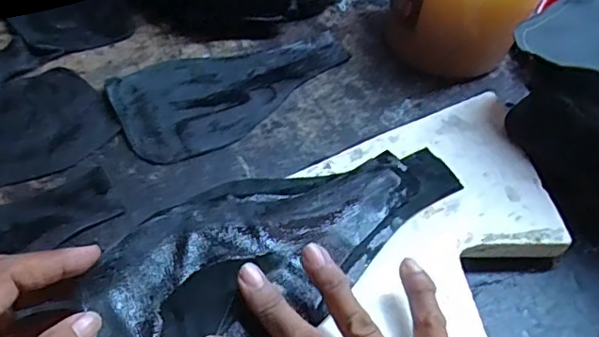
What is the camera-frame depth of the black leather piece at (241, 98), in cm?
44.2
